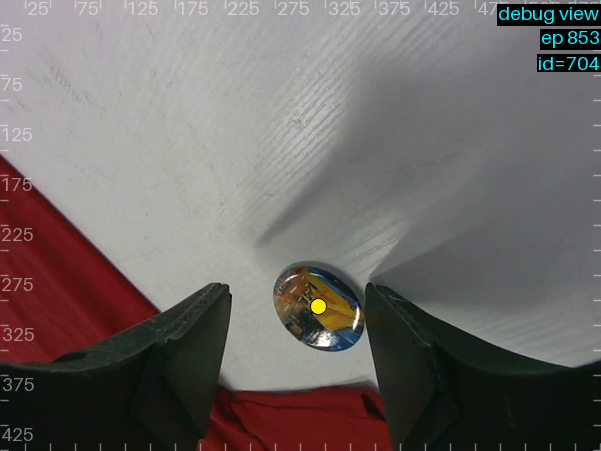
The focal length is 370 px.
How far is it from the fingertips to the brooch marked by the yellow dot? 23 mm
